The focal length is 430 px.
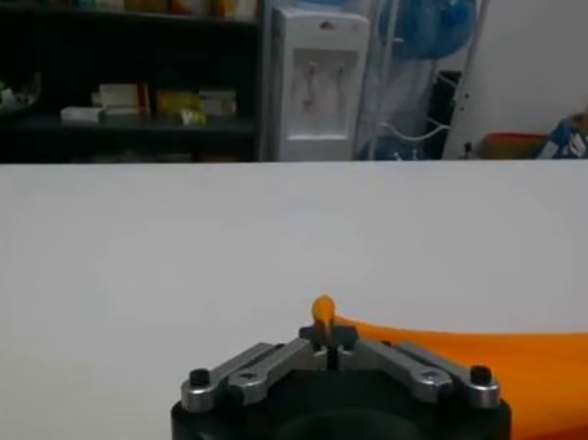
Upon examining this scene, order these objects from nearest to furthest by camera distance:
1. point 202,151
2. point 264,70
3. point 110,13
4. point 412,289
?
point 412,289
point 110,13
point 264,70
point 202,151

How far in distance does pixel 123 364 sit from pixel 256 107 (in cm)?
155.4

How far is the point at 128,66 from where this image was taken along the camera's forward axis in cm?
169.4

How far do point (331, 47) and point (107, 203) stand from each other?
1170 mm

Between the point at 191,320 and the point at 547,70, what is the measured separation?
7.386 ft

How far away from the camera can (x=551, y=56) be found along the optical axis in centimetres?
196.7

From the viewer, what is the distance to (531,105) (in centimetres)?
208.6

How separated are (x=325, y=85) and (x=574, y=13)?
4.205 ft

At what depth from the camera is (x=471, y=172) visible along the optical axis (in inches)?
24.48

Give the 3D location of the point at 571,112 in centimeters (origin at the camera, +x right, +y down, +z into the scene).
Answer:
(143.4, -55.2, 214.3)

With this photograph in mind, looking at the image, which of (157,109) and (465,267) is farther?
(157,109)

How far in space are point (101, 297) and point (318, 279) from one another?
0.19 metres

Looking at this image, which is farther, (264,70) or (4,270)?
(264,70)

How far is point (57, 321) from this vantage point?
1.081 feet

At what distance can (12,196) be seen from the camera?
0.48m

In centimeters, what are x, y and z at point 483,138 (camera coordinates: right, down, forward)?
(96.9, -41.4, 213.9)

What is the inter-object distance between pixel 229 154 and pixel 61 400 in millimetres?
1698

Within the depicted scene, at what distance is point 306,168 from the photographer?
59.3 centimetres

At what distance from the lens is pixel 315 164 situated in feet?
1.99

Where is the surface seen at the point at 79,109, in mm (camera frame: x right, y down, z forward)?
(-790, -408, 1588)

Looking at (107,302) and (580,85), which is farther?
(580,85)

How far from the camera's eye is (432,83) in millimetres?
1931

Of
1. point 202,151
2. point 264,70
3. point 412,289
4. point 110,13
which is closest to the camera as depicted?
point 412,289
